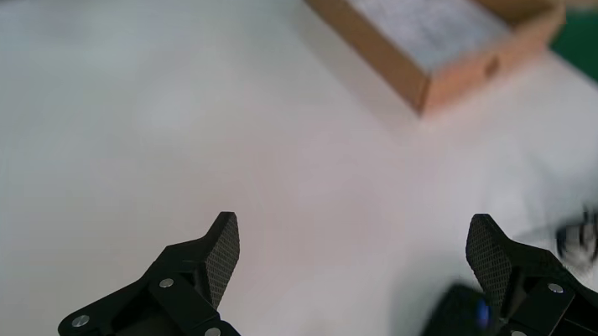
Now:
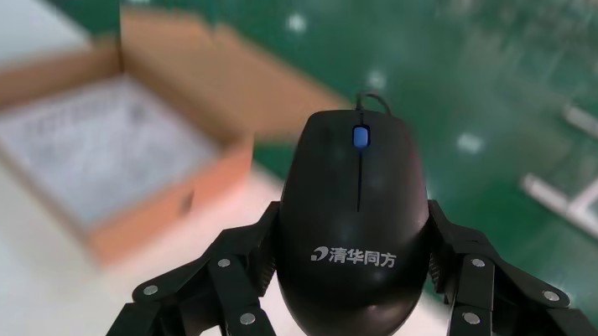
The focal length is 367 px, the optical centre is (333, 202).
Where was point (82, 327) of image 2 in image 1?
[409, 159]
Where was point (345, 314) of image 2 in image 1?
moved
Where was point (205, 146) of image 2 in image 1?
[493, 21]
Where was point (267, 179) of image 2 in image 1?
[551, 60]
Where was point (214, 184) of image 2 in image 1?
[514, 53]
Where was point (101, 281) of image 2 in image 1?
[417, 127]
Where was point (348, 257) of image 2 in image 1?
out of view
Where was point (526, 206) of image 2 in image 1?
out of view
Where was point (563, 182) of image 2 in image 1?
out of view
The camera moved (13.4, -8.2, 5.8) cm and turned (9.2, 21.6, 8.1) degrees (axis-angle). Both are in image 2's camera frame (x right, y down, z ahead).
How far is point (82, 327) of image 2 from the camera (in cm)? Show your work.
In image 1: (409, 159)
Lens distortion: small
With the camera's turn undone = (409, 159) rotated by (-9.2, -21.6, -8.1) degrees = (266, 218)
Shift in x = 266 - 82 = 184 px
Pixels from centre = 266 - 333 = -67 px
Depth = (focal length × move right - pixels from centre × move ahead) / shift = (367 × 13.4 - (-67) × 5.8) / 184 = (4917.8 - (-388.6)) / 184 = 5306.4 / 184 = 28.8 cm
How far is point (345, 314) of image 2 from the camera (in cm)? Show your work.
In image 1: it moved, so can't triangulate
Depth by eye ≈ 12.2 cm
